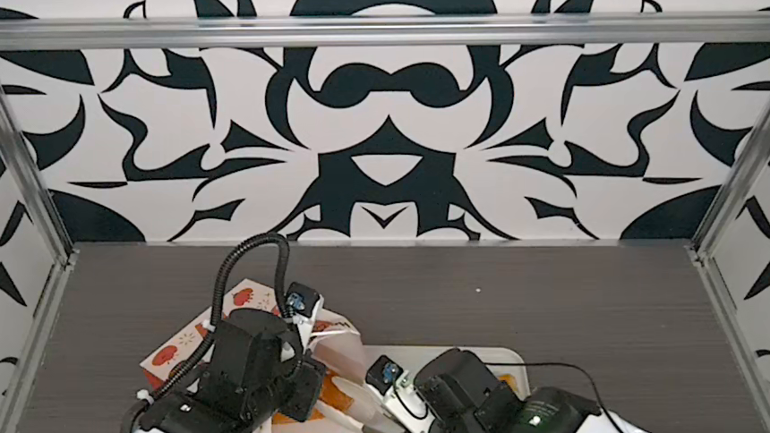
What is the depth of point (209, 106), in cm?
106.7
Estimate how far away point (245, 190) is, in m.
1.185
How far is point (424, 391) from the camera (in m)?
0.642
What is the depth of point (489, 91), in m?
1.050
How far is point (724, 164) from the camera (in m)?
1.154
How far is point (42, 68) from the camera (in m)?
1.009
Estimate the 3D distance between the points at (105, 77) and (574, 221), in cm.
83.4
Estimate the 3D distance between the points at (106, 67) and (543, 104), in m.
0.669
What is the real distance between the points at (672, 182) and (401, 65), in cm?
52.1
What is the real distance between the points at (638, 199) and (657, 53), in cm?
27.7
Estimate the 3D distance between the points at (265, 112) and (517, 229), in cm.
51.0
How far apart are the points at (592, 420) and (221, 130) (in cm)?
76.8
